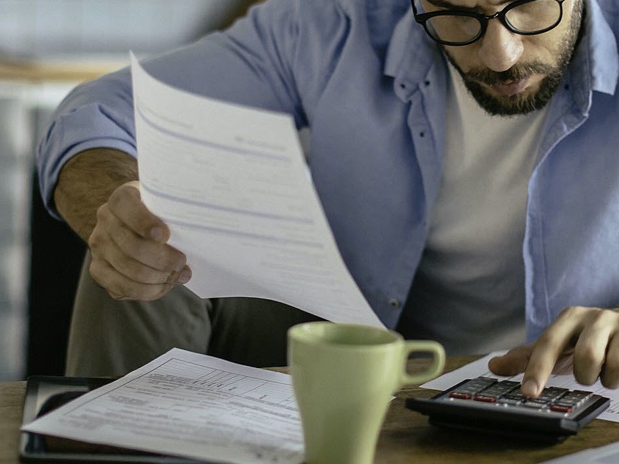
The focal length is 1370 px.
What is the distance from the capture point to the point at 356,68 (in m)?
1.69

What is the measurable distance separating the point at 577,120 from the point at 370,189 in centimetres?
26

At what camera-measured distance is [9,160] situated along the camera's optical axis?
3162 millimetres

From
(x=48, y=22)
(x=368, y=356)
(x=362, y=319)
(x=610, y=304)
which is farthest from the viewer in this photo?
(x=48, y=22)

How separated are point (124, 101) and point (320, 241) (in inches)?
23.5

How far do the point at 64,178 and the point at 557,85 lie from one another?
59 cm

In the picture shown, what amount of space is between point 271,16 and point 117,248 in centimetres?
58

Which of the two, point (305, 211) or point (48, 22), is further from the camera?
point (48, 22)

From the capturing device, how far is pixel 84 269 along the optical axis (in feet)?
5.48

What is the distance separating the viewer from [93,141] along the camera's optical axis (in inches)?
61.9

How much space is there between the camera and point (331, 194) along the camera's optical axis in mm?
1699

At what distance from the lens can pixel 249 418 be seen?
1.07 metres

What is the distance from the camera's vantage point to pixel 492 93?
1.61 m

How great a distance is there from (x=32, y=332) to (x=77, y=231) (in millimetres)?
448

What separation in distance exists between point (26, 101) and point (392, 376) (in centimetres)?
236

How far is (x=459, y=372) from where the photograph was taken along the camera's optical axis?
1262mm

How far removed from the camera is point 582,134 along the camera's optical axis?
63.9 inches

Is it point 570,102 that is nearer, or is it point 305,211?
point 305,211

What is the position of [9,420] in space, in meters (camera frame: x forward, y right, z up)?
(1.06, -0.23, -0.14)

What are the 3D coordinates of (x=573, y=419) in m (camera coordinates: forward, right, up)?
(1.07, 0.21, -0.15)

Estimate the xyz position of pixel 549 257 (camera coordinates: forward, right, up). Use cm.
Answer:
(160, 28, -3)

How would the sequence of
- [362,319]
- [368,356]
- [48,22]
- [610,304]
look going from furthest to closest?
[48,22] > [610,304] > [362,319] > [368,356]

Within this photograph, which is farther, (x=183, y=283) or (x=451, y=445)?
(x=183, y=283)
